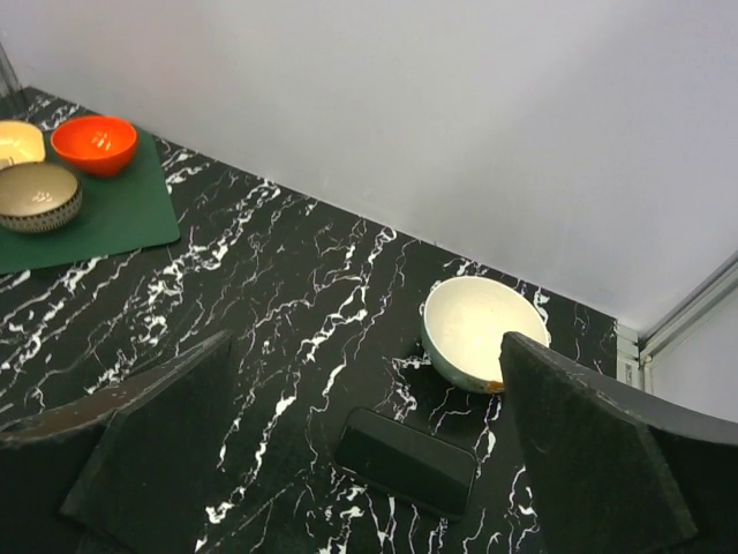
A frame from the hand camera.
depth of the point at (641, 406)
Close to 84 millimetres.
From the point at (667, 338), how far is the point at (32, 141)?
It comes to 992 millimetres.
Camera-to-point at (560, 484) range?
Roughly 102 millimetres from the viewpoint.
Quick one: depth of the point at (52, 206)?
The depth is 614 millimetres.
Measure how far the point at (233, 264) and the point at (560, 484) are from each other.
It's about 583 millimetres.
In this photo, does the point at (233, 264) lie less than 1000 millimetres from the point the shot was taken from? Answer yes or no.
Yes
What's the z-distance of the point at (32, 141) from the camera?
Its depth is about 681 millimetres.
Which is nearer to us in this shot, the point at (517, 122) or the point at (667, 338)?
The point at (517, 122).
